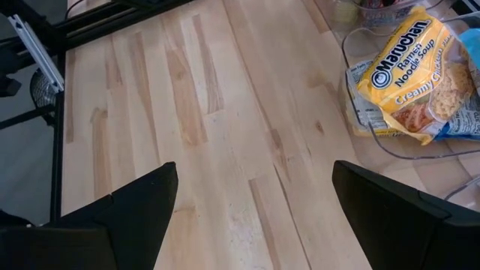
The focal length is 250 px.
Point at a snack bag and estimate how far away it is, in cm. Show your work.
Position in the image: (415, 82)
Opposite edges: (384, 119), (454, 38)
Span in the image = √((454 - 384)² + (119 - 38)²) = 107 px
Actual span ≈ 12.5 cm
Depth = focal length · actual span / span in the image = 250 · 12.5 / 107 = 29.2 cm
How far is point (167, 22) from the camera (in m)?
0.518
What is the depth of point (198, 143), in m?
0.400
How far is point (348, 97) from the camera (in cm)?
34.0
